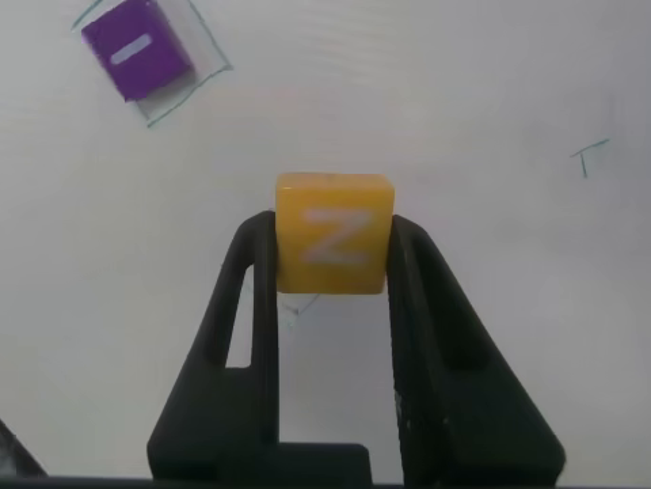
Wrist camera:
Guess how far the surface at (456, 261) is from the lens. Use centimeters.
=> 22
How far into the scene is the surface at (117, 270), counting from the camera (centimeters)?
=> 21
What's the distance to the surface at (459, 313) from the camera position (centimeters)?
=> 9
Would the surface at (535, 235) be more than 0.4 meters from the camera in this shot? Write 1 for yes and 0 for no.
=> 0
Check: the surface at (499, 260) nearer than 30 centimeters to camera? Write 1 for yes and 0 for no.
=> 1
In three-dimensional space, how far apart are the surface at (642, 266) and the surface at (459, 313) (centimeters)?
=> 20
